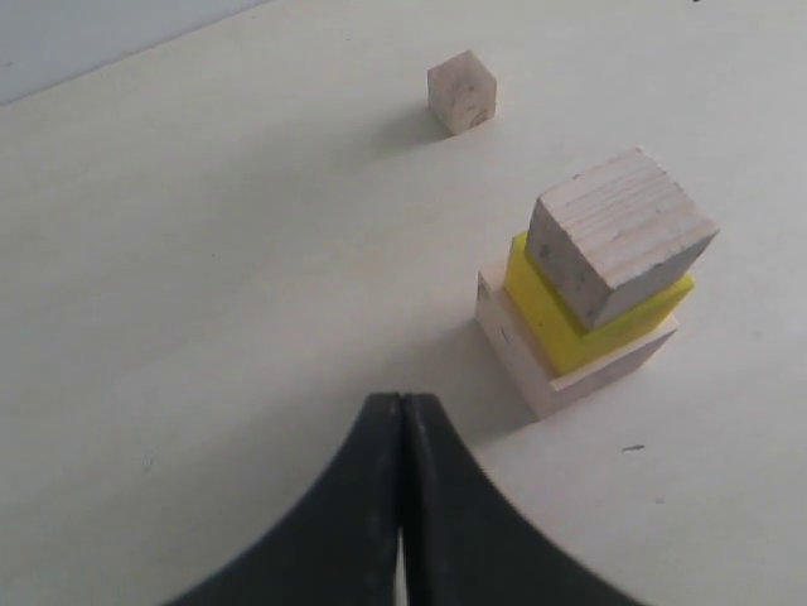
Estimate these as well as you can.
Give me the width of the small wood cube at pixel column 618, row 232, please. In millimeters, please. Maybe 64 millimeters.
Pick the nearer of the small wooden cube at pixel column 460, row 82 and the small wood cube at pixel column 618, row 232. Pretty sure it's the small wood cube.
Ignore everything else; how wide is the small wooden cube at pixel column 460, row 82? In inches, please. The small wooden cube at pixel column 460, row 82: about 2.2 inches.
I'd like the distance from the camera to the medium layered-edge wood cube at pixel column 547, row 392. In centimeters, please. It's roughly 34.3 centimeters from the lens.
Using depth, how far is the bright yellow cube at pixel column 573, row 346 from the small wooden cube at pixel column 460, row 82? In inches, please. roughly 10.1 inches
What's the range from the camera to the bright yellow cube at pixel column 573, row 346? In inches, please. The bright yellow cube at pixel column 573, row 346 sits about 11.4 inches away.
